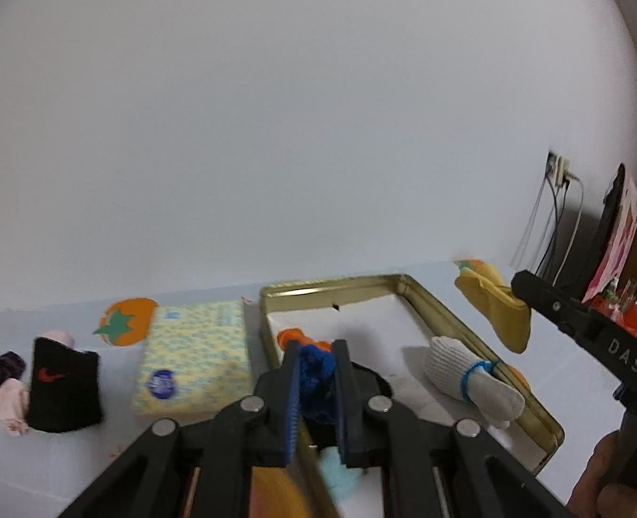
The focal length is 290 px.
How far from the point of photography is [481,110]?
39.5 centimetres

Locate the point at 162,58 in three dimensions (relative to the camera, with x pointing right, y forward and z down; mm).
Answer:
(-165, 219, -217)

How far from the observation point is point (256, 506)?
0.106 metres

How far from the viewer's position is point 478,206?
1.663ft

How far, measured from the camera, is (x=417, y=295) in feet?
1.142

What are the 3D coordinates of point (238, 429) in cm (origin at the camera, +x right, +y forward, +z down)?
(-2.1, 6.4, 4.5)

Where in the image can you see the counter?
(124, 452)

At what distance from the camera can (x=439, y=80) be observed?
341 millimetres

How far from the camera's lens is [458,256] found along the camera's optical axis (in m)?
0.555

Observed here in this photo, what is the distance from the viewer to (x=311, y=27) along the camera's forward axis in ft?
0.832

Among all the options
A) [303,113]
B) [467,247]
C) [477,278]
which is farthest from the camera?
[467,247]

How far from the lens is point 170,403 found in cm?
15.7

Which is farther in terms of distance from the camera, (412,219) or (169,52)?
(412,219)

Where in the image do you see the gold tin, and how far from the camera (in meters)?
(437, 307), 0.313 meters

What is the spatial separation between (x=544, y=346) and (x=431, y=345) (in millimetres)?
241

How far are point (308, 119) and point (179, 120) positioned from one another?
0.494 feet

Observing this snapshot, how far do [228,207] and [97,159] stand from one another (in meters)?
0.179

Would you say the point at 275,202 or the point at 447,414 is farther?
the point at 275,202

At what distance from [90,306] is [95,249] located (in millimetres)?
85
